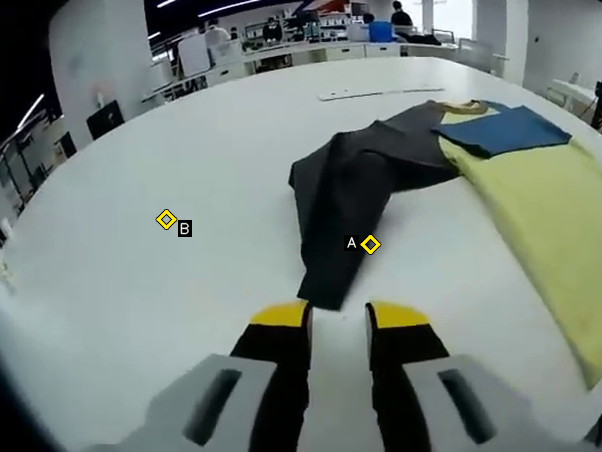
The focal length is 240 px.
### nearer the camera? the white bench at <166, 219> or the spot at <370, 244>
The spot at <370, 244>

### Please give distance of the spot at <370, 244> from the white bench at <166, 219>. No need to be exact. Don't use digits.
Twenty-two centimetres

